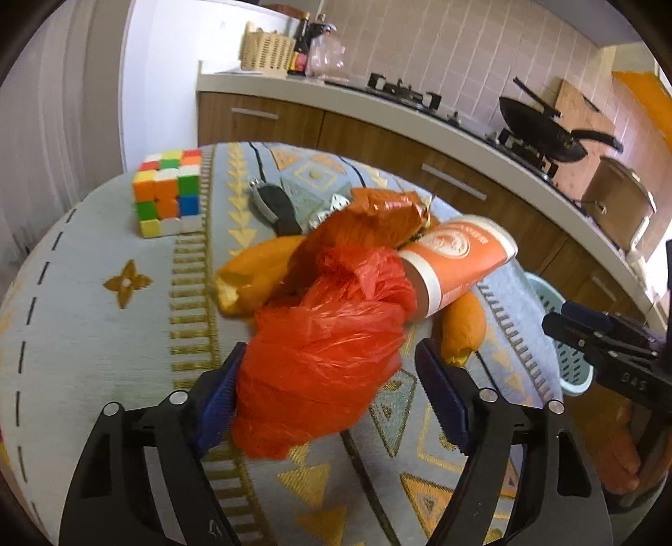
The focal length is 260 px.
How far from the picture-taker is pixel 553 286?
47.4 cm

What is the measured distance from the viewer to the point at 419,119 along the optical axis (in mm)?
395

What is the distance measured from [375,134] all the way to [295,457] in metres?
0.523

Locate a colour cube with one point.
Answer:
(168,189)

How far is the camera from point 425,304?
0.164 metres

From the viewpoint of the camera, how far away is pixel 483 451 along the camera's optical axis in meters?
0.047

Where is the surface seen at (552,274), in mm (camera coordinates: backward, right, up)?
(-459, 517, 8)

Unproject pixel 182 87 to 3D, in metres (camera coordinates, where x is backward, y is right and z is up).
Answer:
(-0.444, -0.401, 0.498)

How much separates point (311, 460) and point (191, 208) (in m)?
0.196

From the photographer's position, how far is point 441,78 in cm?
71.2

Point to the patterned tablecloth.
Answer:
[105,336]

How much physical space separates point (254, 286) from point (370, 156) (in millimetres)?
447

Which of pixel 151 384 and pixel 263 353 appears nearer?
pixel 263 353

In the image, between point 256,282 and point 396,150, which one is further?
point 396,150

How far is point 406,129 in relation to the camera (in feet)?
1.375

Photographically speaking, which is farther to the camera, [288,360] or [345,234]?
[345,234]

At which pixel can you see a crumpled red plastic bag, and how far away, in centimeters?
[319,361], 8.7 centimeters

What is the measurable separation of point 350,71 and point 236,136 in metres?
0.630

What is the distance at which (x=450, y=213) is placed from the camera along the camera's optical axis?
34.5 cm

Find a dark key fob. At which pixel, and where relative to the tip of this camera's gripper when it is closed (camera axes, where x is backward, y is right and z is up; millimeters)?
(273, 206), offset (-95, -58, 100)

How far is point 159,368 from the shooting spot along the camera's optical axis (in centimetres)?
11.8
